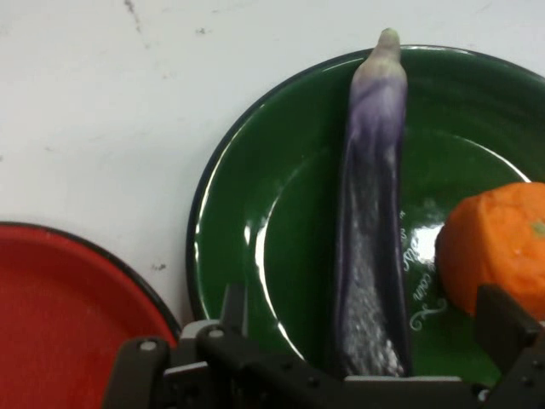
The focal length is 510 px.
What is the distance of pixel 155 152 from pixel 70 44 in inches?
4.26

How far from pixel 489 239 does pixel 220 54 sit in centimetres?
20.4

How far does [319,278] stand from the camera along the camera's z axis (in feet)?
0.89

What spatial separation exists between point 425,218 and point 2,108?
0.27m

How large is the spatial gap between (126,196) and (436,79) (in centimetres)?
18.9

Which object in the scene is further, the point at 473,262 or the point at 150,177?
the point at 150,177

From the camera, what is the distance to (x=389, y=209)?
0.25 metres

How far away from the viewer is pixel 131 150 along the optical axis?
314mm

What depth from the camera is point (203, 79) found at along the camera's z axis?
0.33 metres

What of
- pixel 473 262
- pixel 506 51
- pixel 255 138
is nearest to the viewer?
pixel 473 262

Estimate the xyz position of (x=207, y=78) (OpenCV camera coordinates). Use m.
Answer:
(-0.042, -0.080, 0.331)

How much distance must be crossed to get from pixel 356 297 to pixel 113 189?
0.519 feet

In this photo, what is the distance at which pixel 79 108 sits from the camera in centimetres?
33.0

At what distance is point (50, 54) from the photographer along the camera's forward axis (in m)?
0.35

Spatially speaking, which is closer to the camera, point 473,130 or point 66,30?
point 473,130

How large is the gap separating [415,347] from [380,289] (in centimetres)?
4.5

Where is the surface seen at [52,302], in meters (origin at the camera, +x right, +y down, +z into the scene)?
(-0.115, 0.052, 0.271)

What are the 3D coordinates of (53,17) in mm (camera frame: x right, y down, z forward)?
(-153, -130, 362)

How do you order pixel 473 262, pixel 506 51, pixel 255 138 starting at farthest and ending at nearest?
pixel 506 51, pixel 255 138, pixel 473 262

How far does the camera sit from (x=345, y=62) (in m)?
0.28

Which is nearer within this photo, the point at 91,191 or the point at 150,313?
the point at 150,313

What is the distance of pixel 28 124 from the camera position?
328 mm

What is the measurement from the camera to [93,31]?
0.35 meters
